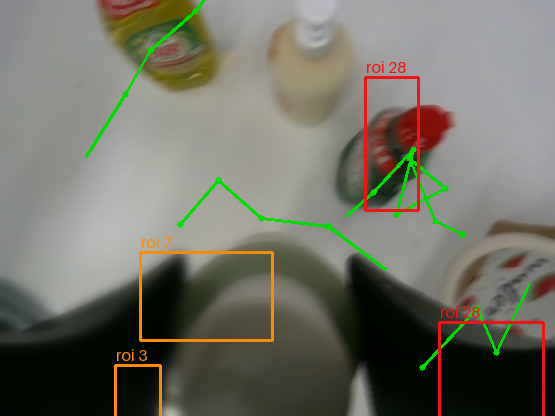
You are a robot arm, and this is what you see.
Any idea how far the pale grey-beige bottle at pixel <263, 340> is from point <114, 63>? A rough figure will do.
450 millimetres
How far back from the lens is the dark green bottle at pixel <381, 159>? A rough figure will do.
256 millimetres
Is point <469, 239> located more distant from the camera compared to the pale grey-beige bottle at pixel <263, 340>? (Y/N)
Y
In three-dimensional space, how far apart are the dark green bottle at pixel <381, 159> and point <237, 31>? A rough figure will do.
281 millimetres
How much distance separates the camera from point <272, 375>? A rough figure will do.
94 millimetres
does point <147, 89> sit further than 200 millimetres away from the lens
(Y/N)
Y
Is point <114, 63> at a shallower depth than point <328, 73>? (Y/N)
N
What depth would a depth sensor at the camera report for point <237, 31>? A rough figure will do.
427 millimetres
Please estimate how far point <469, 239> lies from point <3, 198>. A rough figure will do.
578 millimetres
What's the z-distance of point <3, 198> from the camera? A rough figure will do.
432 millimetres
